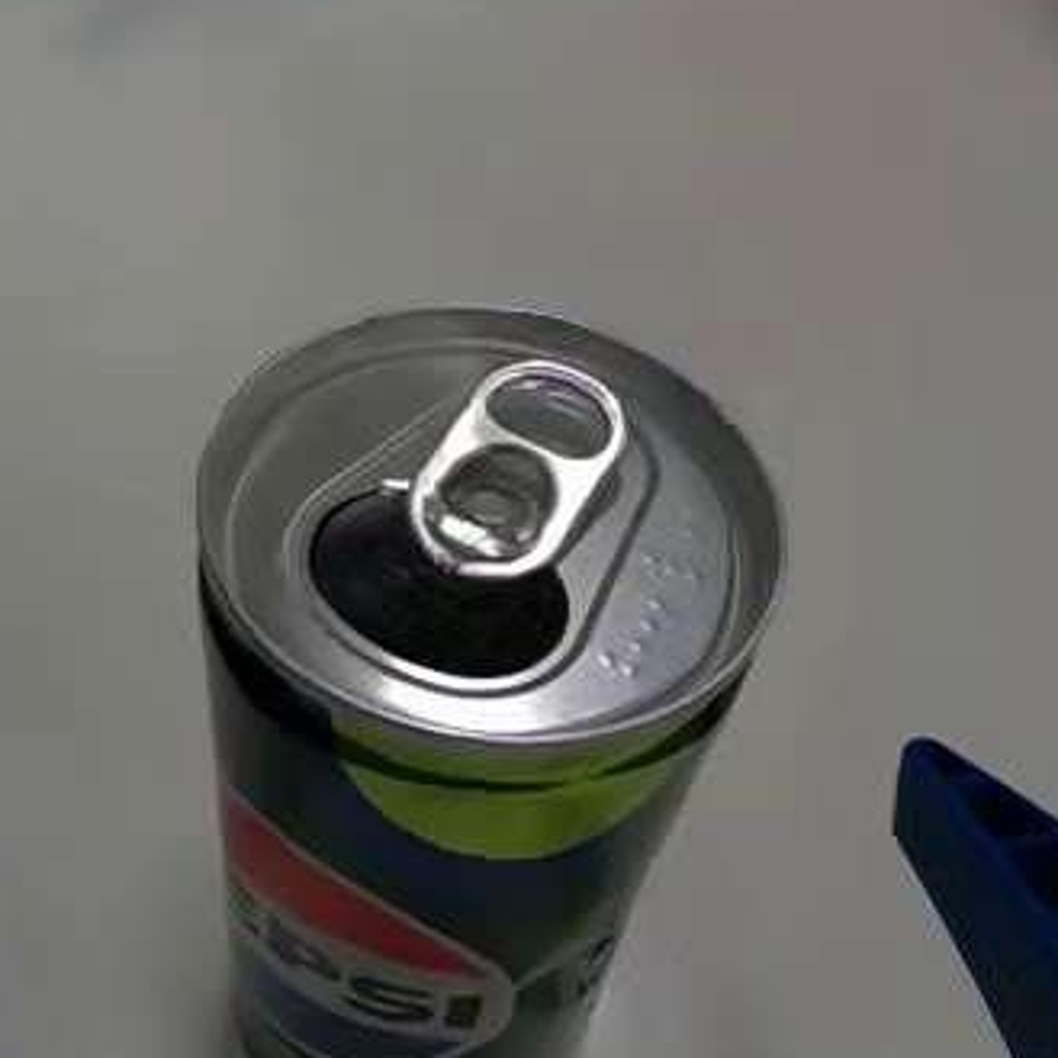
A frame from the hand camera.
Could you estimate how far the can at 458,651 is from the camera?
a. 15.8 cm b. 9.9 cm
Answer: b
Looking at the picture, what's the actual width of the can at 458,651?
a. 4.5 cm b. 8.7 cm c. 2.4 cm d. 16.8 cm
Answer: a
